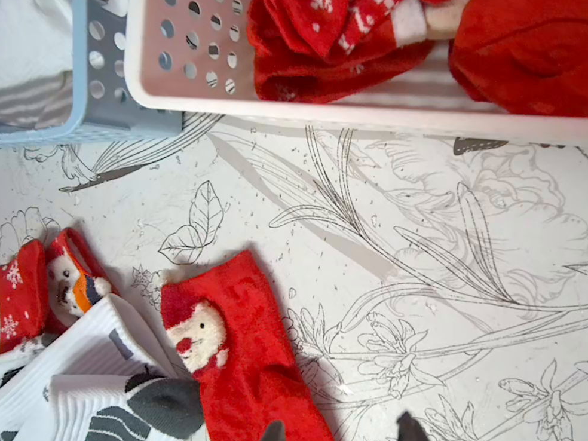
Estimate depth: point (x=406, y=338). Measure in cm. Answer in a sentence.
The distance from the camera to point (x=406, y=338) is 22 cm.

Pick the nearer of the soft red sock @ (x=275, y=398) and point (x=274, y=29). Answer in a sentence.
In this photo, of the soft red sock @ (x=275, y=398) and point (x=274, y=29), the one closer to the camera is point (x=274, y=29).

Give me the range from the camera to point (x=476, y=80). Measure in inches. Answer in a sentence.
Point (x=476, y=80) lies at roughly 6 in from the camera.

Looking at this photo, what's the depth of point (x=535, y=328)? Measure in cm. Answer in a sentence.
Relative to the camera, point (x=535, y=328) sits at a depth of 19 cm.

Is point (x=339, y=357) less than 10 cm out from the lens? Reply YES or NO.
NO.

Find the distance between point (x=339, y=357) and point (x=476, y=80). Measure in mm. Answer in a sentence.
Point (x=339, y=357) and point (x=476, y=80) sit about 164 mm from each other.

